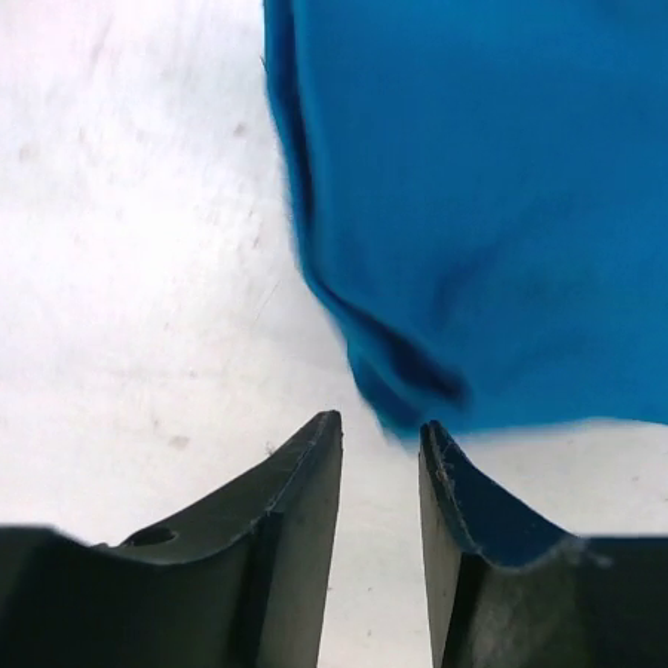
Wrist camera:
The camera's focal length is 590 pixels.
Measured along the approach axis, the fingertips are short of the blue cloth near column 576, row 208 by 88mm.
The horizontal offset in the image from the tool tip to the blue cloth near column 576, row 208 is 65mm right.
